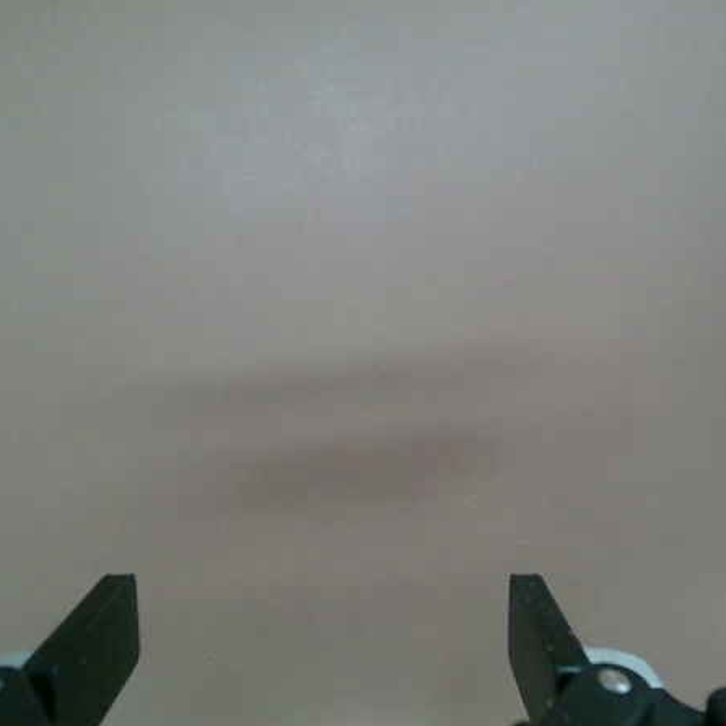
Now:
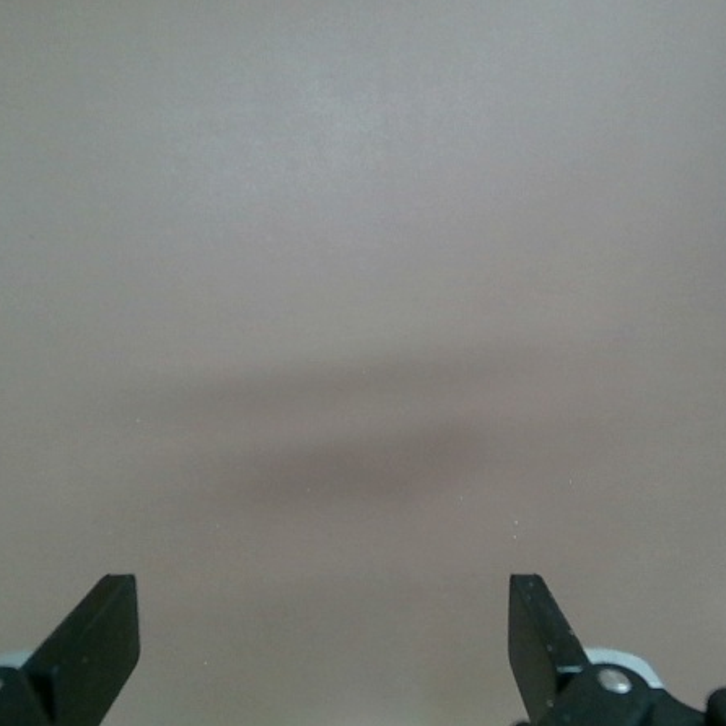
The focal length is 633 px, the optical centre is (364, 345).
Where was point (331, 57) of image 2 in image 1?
[346, 60]
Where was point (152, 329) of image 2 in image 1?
[161, 329]
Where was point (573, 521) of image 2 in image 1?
[578, 526]
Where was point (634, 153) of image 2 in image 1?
[645, 161]
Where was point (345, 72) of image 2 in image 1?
[360, 75]
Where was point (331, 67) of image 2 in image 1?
[346, 70]
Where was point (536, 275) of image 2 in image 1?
[546, 281]
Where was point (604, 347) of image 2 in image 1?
[612, 353]
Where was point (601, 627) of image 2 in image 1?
[604, 630]
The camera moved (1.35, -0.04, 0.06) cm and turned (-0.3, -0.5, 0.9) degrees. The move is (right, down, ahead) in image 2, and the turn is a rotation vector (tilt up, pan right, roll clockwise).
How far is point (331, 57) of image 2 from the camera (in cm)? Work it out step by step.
Match in image 1: (346, 60)
Lens distortion: small
With the camera's turn undone = (346, 60) rotated by (0.3, 0.5, -0.9) degrees = (347, 56)
Shift in x = 347 - 331 = 16 px
Pixels from centre = 347 - 364 = -17 px
Depth = (focal length * move right - pixels from centre * move ahead) / shift = (633 * 1.35 - (-17) * 0.06) / 16 = (854.55 - (-1.02)) / 16 = 855.57 / 16 = 53.5 cm
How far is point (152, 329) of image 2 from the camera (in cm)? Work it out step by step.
Match in image 1: (161, 329)
Lens distortion: small
With the camera's turn undone = (161, 329) rotated by (0.3, 0.5, -0.9) degrees = (167, 329)
Shift in x = 167 - 152 = 15 px
Pixels from centre = 167 - 364 = -197 px
Depth = (focal length * move right - pixels from centre * move ahead) / shift = (633 * 1.35 - (-197) * 0.06) / 15 = (854.55 - (-11.82)) / 15 = 866.37 / 15 = 57.8 cm
